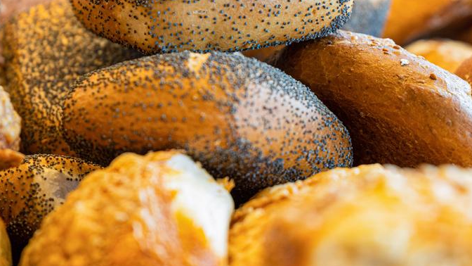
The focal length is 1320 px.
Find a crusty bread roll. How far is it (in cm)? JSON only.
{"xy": [208, 122], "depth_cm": 44.0}
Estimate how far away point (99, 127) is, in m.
0.452
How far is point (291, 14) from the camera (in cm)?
48.4
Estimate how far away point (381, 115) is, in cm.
48.5
